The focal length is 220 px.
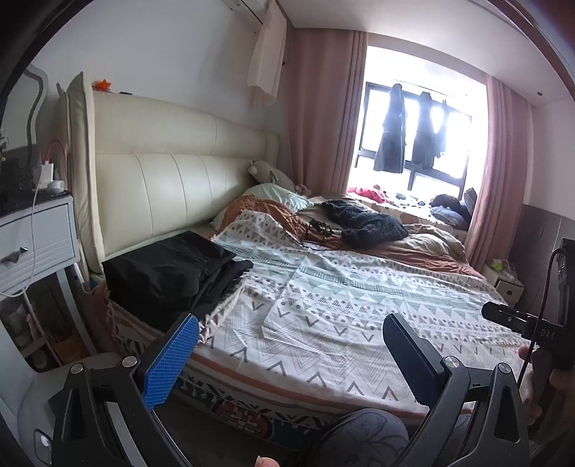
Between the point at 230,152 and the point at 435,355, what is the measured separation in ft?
4.921

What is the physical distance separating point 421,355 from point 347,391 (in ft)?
1.171

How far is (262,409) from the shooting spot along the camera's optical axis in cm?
36.6

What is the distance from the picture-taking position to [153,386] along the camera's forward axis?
0.062 meters

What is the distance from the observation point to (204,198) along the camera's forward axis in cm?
109.6

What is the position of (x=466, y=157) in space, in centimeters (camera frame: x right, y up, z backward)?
(228.9, 118.5, -197.2)

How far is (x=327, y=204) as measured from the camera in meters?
1.480

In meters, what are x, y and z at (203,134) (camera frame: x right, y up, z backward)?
(-0.460, 0.617, -1.007)

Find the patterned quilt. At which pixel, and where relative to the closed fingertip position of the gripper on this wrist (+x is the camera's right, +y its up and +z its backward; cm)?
[359, 313], offset (21.7, -15.9, -50.0)

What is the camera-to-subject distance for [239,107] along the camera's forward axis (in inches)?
56.95

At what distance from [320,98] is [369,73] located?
3.450 feet

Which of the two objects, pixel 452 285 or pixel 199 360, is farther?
pixel 452 285

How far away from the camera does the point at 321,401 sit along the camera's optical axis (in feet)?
1.087

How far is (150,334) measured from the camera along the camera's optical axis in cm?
40.2

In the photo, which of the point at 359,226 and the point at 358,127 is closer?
the point at 359,226

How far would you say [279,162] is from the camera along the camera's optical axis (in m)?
1.933

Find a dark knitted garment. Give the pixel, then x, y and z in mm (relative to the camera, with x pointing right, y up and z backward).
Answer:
(367, 223), at (477, 161, -1280)

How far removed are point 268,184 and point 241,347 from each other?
1221mm

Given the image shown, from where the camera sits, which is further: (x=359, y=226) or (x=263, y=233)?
(x=359, y=226)

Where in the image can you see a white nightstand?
[36, 241]
